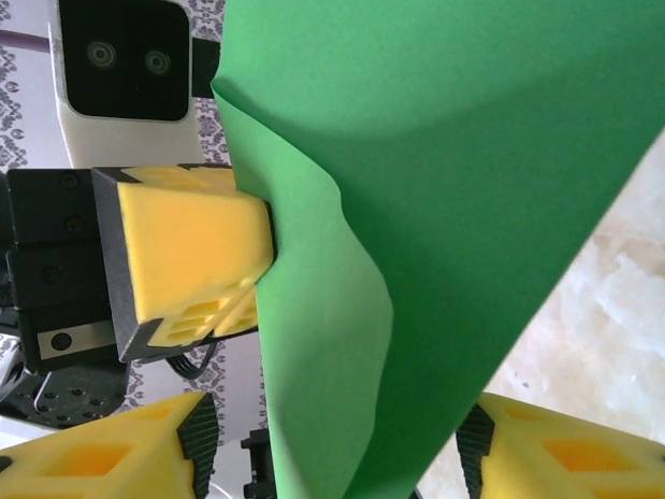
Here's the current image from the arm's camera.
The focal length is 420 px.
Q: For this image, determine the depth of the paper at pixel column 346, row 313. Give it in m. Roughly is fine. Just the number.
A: 0.07
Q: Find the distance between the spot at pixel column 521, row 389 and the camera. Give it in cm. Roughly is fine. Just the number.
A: 26
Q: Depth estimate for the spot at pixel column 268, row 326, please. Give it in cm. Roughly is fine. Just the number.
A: 9
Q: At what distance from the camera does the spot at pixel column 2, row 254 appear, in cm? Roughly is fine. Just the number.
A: 19
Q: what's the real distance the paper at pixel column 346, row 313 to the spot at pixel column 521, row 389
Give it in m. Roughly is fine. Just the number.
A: 0.24
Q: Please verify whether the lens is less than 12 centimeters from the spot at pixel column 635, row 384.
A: No
